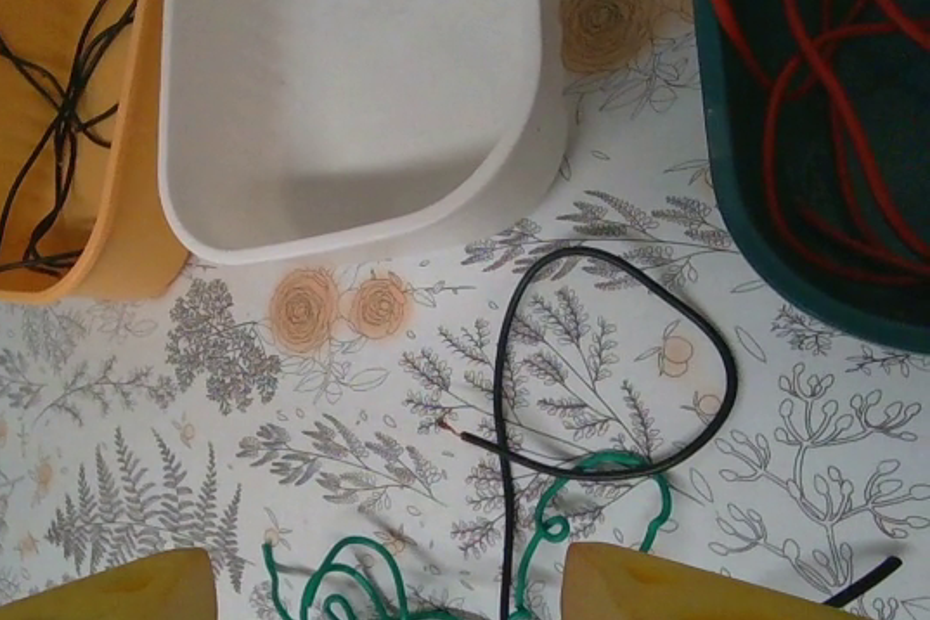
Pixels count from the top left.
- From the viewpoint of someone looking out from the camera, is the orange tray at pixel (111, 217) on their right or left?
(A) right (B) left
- (B) left
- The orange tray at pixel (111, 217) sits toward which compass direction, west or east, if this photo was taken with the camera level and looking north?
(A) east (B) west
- (B) west
